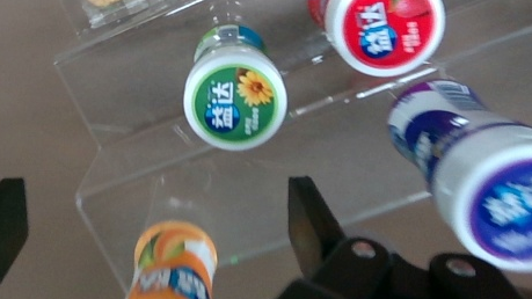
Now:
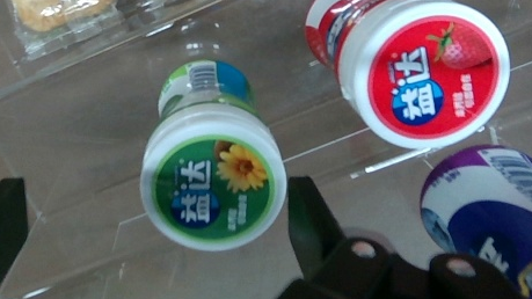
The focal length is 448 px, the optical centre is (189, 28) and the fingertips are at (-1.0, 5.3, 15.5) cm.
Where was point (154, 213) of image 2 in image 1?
[193, 121]
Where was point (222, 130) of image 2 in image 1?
[241, 60]
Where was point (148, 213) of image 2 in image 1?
[189, 121]
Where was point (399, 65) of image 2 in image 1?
[363, 15]
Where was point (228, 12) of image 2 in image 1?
out of view
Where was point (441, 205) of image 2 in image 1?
[399, 120]
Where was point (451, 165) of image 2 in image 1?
[408, 92]
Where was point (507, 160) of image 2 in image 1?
[447, 87]
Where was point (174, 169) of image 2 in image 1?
[207, 88]
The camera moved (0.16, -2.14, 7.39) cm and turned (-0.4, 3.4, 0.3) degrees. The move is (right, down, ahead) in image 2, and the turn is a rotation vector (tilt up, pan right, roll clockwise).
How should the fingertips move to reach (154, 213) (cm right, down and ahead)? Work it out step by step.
Match in image 1: (193, 121)
Lens distortion: small
With the camera's turn undone = (193, 121) rotated by (0.4, -3.4, -0.3) degrees = (167, 118)
Disparity in y = 118 − 213 = -95 px
Pixels from centre = 118 − 28 = 90 px
Depth = (focal length × move down − pixels from centre × move ahead) ÷ disparity = (448 × (-2.14) − 90 × 7.39) ÷ (-95) = (-958.72 − 665.1) ÷ (-95) = -1623.82 ÷ (-95) = 17.1 cm
Right of the camera = (x − centre x) × depth ÷ focal length = (154 − 189) × 17.1 ÷ 448 = -1.3 cm
Down from the camera = (y − centre y) × depth ÷ focal length = (213 − 28) × 17.1 ÷ 448 = 7.1 cm
Offset = (right, down, depth) − fingertips = (-1.3, 7.1, 17.1) − (-1.0, 5.3, 15.5) = (-0.3, 1.8, 1.6) cm
Between the fingers? no
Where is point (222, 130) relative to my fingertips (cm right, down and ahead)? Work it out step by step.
Match in image 1: (241, 60)
Lens distortion: small
With the camera's turn undone = (241, 60) rotated by (0.4, -3.4, -0.3) degrees = (214, 56)
Disparity in y = 56 − 130 = -74 px
Pixels from centre = 56 − 28 = 28 px
Depth = (focal length × move down − pixels from centre × move ahead) ÷ disparity = (448 × (-2.14) − 28 × 7.39) ÷ (-74) = (-958.72 − 206.92) ÷ (-74) = -1165.64 ÷ (-74) = 15.8 cm
Right of the camera = (x − centre x) × depth ÷ focal length = (222 − 189) × 15.8 ÷ 448 = 1.2 cm
Down from the camera = (y − centre y) × depth ÷ focal length = (130 − 28) × 15.8 ÷ 448 = 3.6 cm
Offset = (right, down, depth) − fingertips = (1.2, 3.6, 15.8) − (-1.0, 5.3, 15.5) = (2.2, -1.7, 0.3) cm
Between the fingers? maybe
